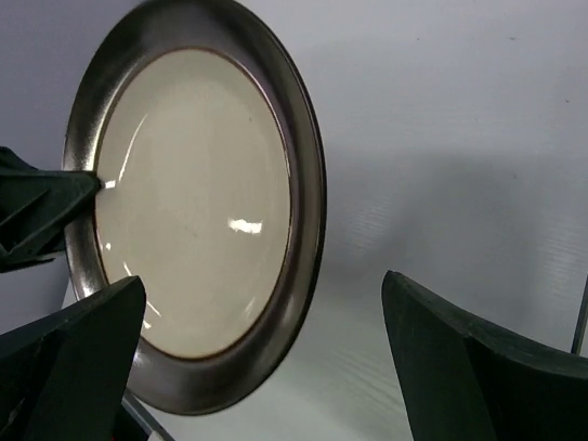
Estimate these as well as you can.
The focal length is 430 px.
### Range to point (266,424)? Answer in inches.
It's 15.5 inches away.

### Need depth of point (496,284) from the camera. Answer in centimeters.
29.0 centimeters from the camera.

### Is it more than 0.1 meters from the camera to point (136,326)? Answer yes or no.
Yes

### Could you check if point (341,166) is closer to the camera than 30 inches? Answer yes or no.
Yes

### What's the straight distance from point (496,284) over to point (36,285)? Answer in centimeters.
Looks like 75.3 centimeters.

